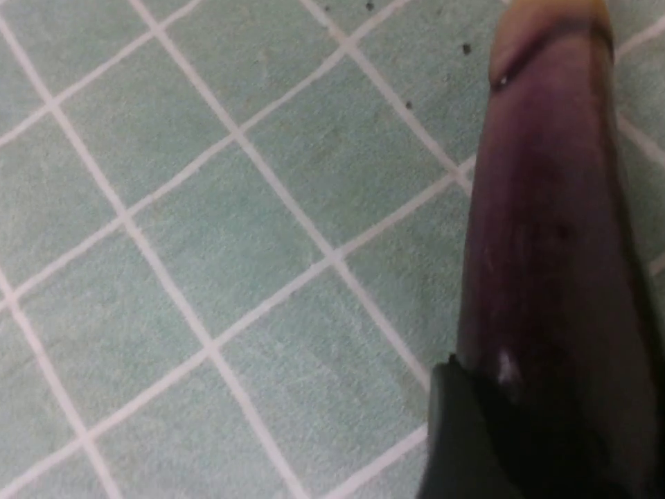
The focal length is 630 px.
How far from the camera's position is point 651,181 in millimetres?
155

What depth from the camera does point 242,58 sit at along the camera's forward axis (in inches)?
7.36

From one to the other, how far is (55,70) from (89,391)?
0.101m

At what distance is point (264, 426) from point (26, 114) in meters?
0.122

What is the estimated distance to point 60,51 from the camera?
0.658 feet

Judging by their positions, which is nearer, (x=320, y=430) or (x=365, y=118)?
(x=320, y=430)

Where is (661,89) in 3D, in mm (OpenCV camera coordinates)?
(83, -41, 161)

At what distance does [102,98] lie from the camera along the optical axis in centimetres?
19.2

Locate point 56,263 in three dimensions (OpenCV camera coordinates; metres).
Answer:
(-0.078, 0.004, 0.179)

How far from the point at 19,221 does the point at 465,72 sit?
0.134 meters

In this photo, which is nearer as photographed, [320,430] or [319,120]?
[320,430]

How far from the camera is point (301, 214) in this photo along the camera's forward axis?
0.169 m

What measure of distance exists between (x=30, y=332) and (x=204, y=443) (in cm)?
6.0

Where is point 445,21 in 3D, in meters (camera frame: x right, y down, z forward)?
(0.031, -0.064, 0.177)

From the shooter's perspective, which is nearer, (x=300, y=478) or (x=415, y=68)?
(x=300, y=478)

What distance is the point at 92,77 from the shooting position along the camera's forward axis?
19.5cm

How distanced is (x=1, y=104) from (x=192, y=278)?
0.294 ft

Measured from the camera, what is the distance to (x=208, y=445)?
15.6 centimetres

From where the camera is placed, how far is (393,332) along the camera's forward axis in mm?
156

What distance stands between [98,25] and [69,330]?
97mm

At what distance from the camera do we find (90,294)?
174 millimetres
